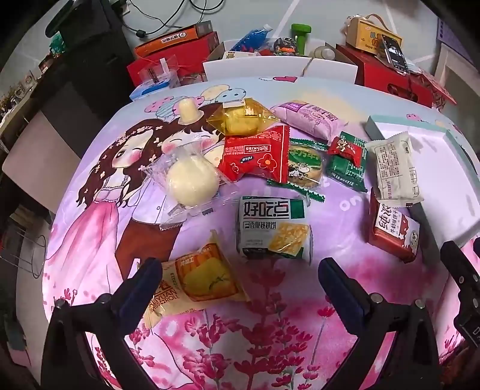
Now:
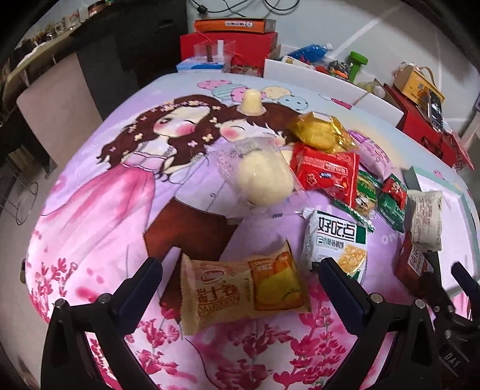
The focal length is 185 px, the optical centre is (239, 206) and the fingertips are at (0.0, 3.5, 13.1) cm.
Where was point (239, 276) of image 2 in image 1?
[167, 271]
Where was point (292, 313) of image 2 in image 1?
[237, 302]
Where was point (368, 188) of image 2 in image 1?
[309, 155]
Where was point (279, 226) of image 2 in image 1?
[213, 220]
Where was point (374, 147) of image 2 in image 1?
[312, 111]
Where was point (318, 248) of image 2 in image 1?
[246, 234]
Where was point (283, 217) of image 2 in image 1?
[215, 211]
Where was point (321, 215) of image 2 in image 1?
[246, 200]
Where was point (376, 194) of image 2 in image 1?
[323, 159]
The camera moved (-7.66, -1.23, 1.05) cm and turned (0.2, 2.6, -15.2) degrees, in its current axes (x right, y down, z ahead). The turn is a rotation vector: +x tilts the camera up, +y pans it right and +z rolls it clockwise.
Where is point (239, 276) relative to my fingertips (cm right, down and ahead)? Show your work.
In image 1: (167, 271)
Lens distortion: too large to triangulate
Depth by eye ≈ 12.1 cm
Right of the camera ≈ 0.0 cm
Down from the camera ≈ 4.8 cm
Offset = (right, down, depth) - fingertips = (0.0, 4.8, 12.1) - (0.0, 3.5, 13.1) = (0.0, 1.3, -1.0) cm
Between the fingers? maybe
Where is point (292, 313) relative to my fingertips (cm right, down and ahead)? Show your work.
In image 1: (237, 302)
Lens distortion: too large to triangulate
Depth by eye ≈ 13.7 cm
Right of the camera ≈ 4.6 cm
Down from the camera ≈ 9.4 cm
Offset = (right, down, depth) - fingertips = (4.6, 9.4, 13.7) - (0.0, 3.5, 13.1) = (4.6, 5.9, 0.6) cm
Between the fingers? no
